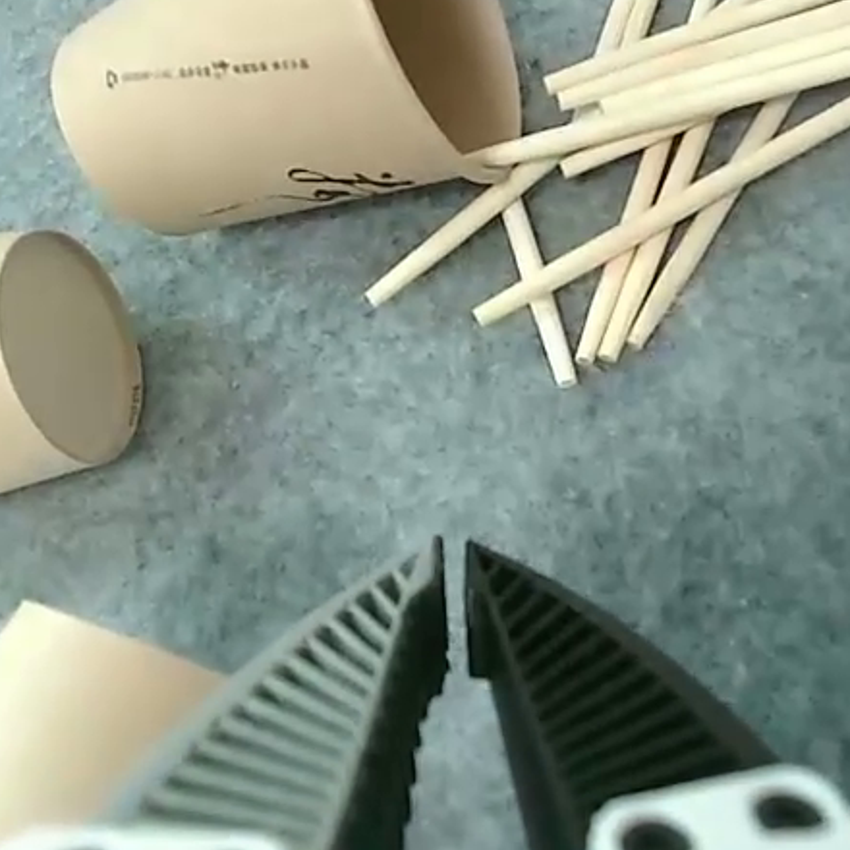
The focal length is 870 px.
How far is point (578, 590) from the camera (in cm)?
14.8
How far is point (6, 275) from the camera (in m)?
0.14
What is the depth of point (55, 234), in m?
0.16
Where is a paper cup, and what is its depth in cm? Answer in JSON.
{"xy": [254, 84], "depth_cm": 15.1}
